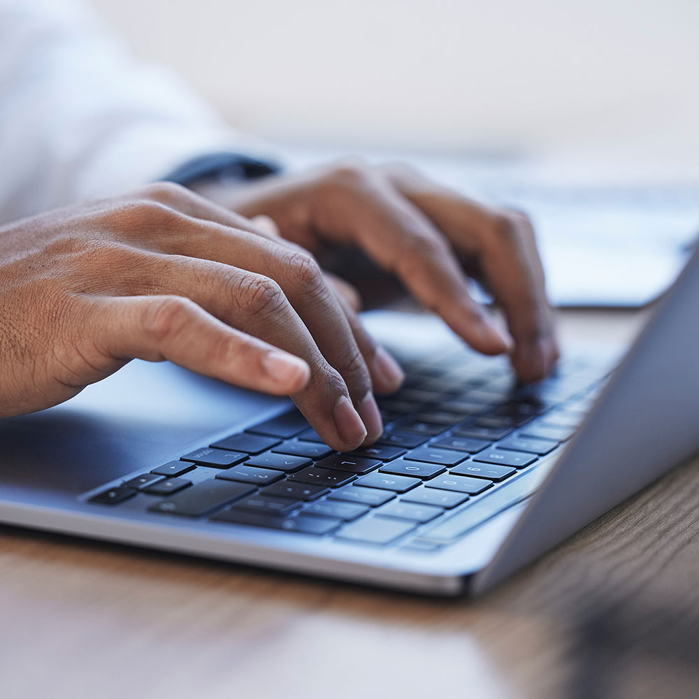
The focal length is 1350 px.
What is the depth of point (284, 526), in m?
0.34
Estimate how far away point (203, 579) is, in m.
0.34
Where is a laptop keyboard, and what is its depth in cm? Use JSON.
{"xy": [386, 479], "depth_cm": 38.4}
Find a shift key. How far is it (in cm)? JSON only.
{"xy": [203, 498], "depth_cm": 36.1}
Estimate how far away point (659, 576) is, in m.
0.34
